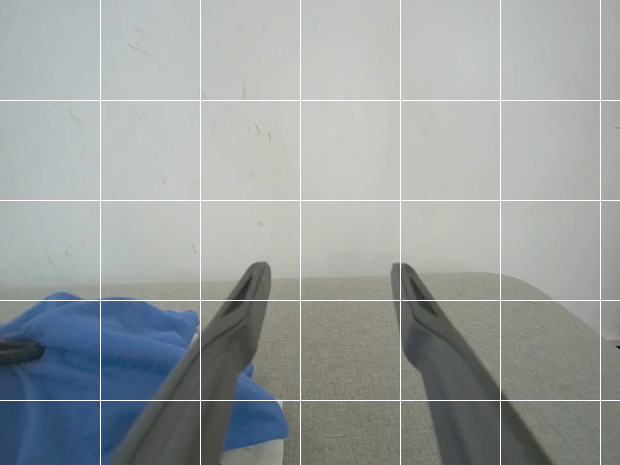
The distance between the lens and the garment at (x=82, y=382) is 169 mm.
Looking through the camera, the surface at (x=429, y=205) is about 581 mm away.
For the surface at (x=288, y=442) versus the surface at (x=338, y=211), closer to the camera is the surface at (x=288, y=442).
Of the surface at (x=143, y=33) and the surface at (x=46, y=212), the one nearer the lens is the surface at (x=143, y=33).
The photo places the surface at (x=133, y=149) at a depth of 531 mm.
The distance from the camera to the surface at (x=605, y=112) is 519 mm.
